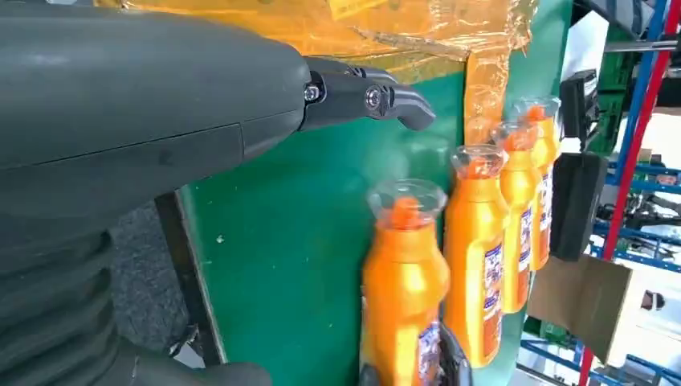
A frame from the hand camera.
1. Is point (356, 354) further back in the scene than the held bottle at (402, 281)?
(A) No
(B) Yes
B
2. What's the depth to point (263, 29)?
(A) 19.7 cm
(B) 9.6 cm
A
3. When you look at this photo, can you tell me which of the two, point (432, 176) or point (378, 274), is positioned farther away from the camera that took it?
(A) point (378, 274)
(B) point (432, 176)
B
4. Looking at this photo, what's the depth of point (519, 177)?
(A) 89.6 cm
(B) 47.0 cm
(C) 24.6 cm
B
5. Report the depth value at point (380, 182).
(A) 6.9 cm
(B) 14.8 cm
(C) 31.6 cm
C
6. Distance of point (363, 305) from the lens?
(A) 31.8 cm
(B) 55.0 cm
A
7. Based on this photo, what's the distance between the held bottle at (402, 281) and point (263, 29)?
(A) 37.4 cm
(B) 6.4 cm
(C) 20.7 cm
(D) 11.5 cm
C
